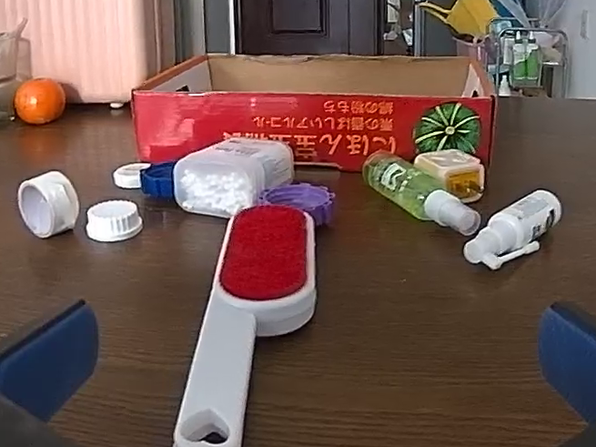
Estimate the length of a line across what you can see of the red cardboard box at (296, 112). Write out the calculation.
Physical span ≈ 32.2 cm
Endpoints: (133, 111), (493, 114)
Apparent span = √((493 - 133)² + (114 - 111)²) = 360 px
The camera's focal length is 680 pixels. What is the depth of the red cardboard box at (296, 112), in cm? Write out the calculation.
Distance = focal length × physical span / apparent span = 680 × 32.2 / 360 = 60.8 cm
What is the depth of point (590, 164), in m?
0.609
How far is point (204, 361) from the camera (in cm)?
29.0
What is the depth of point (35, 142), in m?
0.699
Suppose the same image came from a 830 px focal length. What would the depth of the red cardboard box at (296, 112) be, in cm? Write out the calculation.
Distance = focal length × physical span / apparent span = 830 × 32.2 / 360 = 74.2 cm
